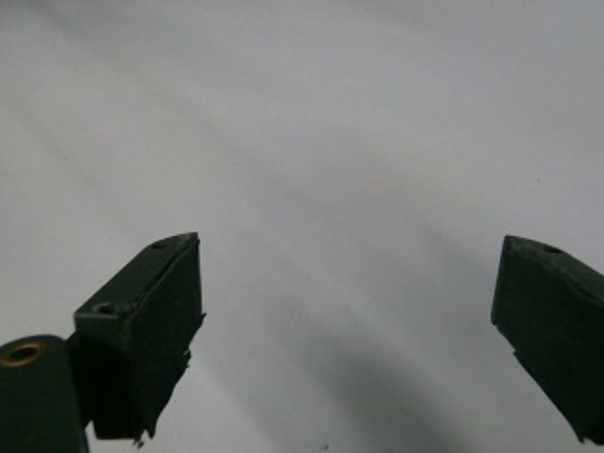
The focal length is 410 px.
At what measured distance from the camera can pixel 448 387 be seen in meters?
0.13

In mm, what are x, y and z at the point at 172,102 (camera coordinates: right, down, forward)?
(-70, -67, 221)

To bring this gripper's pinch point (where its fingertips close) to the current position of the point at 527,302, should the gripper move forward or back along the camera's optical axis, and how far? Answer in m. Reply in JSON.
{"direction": "back", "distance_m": 0.027}

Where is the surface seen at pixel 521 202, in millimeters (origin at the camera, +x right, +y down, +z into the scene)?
(90, -10, 166)

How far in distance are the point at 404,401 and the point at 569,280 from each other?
0.08 m

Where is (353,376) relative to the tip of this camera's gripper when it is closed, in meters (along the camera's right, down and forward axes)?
(0.008, 0.045, 0.027)

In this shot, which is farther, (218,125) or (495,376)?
(218,125)

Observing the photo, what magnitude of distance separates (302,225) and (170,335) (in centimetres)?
9.8

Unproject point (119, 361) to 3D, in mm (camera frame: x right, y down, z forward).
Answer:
(-29, 21, 65)

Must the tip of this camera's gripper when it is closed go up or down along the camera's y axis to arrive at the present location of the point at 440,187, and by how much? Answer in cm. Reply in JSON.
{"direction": "up", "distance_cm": 2.3}

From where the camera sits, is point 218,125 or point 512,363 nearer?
point 512,363

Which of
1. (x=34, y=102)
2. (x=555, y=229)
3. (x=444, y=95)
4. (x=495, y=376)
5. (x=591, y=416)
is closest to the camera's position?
(x=591, y=416)

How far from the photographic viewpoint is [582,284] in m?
0.07

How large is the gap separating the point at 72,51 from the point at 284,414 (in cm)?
25.2

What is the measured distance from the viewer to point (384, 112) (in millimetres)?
200

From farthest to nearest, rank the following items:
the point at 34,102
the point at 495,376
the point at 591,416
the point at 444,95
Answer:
the point at 34,102
the point at 444,95
the point at 495,376
the point at 591,416

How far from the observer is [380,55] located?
22.2 cm

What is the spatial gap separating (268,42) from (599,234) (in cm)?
19.2

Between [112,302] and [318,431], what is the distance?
91mm

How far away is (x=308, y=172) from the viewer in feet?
0.61

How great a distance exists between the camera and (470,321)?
0.474 feet

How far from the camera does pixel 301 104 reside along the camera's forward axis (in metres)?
0.21

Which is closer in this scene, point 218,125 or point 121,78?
point 218,125

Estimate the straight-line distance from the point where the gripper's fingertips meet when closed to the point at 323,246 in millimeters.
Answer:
55

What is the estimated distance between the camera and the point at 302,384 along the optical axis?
0.460 feet

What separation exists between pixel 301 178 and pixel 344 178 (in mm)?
20

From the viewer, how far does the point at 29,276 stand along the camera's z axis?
0.18 meters
